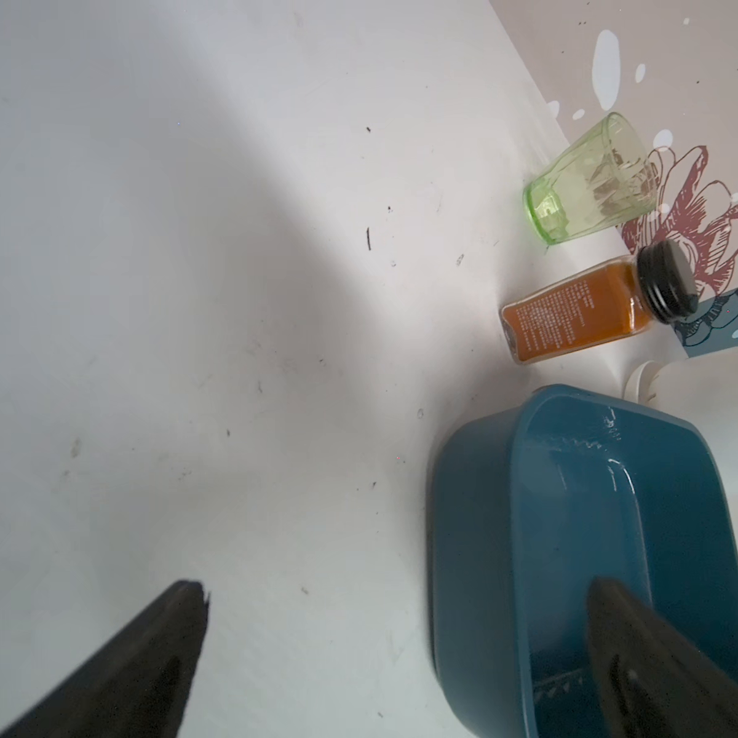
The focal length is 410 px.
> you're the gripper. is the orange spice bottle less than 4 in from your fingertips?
nope
